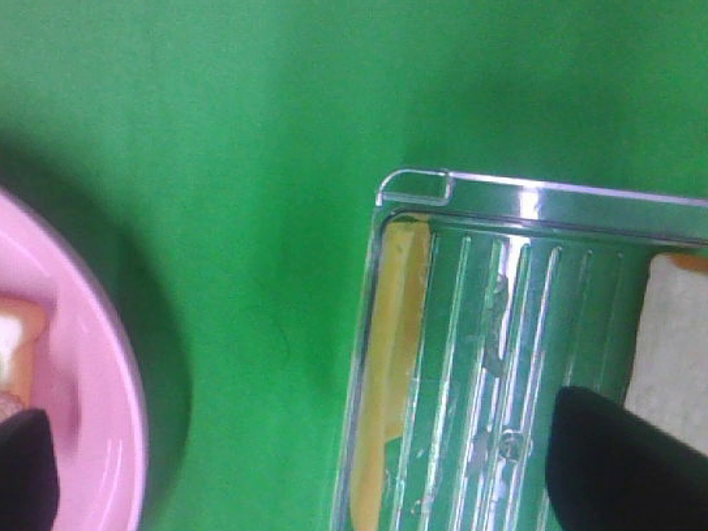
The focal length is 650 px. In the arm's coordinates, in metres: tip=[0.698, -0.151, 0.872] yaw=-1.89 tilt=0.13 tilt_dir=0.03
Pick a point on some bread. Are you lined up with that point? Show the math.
Bread: at (672, 341)
Where the gripper would land: (298, 277)
Offset right in the image ≈ 0.122 m
Offset up in the image ≈ -0.010 m
Image right, in the arm's axes = (cos(yaw), sin(yaw)) = (cos(-1.89), sin(-1.89)) = (-0.314, -0.949)
Image up, in the arm's axes = (-sin(yaw), cos(yaw)) = (0.949, -0.314)
Move = offset right × image right + offset up × image up = 0.122 × (-0.314, -0.949) + (-0.010) × (0.949, -0.314) = (-0.048, -0.113) m
New position = tip + move = (0.698, -0.151) + (-0.048, -0.113) = (0.650, -0.264) m
Distance to move = √((-0.048)² + (-0.113)²) = 0.123 m
Lined up (within 0.02 m)? 0.123 ≥ 0.02, so no
